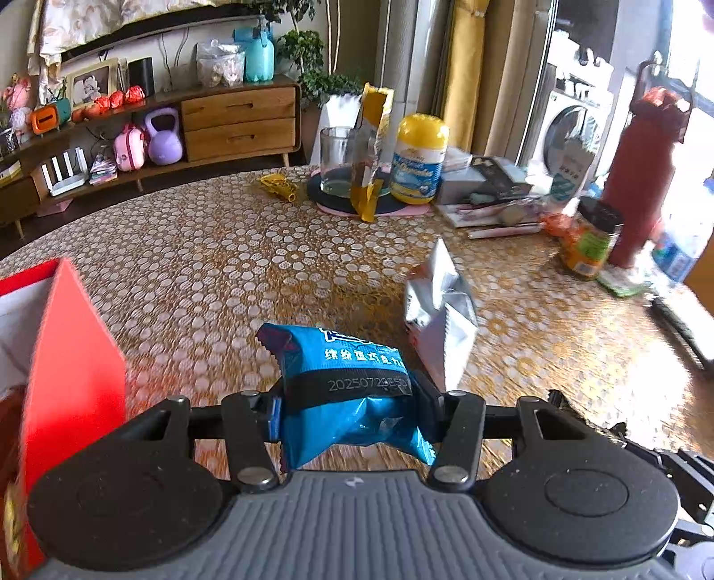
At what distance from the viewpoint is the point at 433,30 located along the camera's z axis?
1048 mm

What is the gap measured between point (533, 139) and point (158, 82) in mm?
1775

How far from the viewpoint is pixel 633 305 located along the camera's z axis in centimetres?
30.2

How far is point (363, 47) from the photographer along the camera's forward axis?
124.2cm

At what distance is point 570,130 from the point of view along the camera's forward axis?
1349 mm

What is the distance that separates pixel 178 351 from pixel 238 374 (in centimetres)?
5.3

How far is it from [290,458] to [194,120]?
142.1cm

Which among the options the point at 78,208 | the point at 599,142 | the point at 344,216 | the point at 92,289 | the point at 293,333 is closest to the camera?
the point at 293,333

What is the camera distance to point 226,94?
3.574 ft

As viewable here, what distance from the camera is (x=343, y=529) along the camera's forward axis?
0.046 metres

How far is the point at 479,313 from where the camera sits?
276mm

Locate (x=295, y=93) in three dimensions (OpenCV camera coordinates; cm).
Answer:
(-24.3, -84.1, 118.7)

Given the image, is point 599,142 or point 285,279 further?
point 599,142

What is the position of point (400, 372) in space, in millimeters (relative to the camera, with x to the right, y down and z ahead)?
(18, 29, 126)

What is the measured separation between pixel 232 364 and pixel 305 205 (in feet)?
0.742

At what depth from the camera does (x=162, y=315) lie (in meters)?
0.248

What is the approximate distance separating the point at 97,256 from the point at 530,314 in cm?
45.9

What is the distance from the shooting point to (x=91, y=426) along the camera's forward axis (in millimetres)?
124

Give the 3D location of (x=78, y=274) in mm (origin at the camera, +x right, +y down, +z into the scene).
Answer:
(-302, -25, 274)

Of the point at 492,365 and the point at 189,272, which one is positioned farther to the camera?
the point at 189,272

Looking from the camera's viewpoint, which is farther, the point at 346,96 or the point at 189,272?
the point at 346,96

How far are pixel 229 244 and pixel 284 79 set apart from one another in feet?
4.166

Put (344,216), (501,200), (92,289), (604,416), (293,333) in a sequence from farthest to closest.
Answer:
(501,200)
(344,216)
(92,289)
(604,416)
(293,333)
